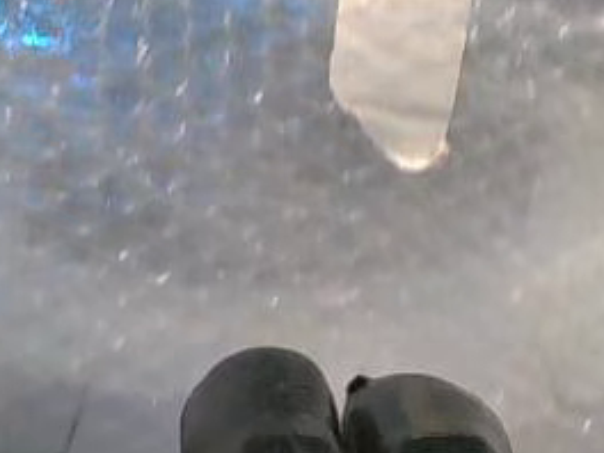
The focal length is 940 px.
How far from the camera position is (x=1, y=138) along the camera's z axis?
6.57 inches

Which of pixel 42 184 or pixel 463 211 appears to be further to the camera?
pixel 463 211

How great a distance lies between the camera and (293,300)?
0.197 m

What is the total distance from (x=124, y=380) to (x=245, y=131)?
5.6cm

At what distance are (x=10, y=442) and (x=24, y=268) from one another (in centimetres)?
3.6

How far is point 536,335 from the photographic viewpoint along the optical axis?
0.755 feet

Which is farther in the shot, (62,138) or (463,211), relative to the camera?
(463,211)

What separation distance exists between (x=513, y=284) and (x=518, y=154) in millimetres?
31

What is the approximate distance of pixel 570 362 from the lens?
0.784 ft

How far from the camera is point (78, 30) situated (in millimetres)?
169

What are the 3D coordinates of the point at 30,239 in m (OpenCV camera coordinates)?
(-0.051, 0.002, 0.172)

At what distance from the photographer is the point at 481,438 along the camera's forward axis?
0.256 feet

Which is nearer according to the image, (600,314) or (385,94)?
(385,94)

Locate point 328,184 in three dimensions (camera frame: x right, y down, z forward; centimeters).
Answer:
(0.5, -0.8, 19.4)

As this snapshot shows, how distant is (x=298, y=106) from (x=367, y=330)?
0.052 m

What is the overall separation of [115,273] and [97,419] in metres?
0.031

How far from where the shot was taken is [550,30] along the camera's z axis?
21.3cm

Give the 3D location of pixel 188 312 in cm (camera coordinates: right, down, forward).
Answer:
(-2.3, 1.8, 18.8)

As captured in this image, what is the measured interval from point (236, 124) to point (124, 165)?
2.4 centimetres

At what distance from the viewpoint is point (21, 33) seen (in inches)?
6.52

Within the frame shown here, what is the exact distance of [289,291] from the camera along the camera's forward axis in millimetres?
196
